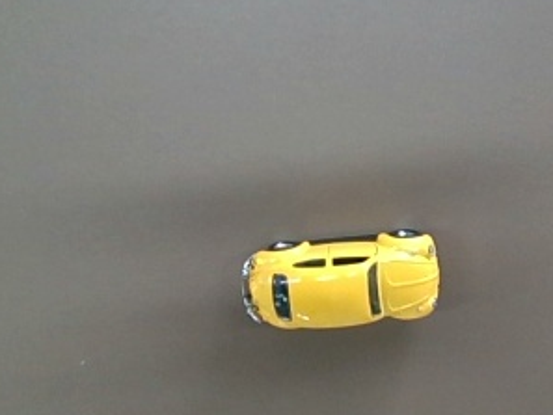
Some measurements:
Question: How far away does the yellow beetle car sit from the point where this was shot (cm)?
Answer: The camera sees the yellow beetle car at a depth of 38.6 centimeters.

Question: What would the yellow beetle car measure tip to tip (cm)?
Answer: The estimated length of the yellow beetle car is 11.1 centimeters.

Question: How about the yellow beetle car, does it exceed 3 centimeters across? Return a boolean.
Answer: True

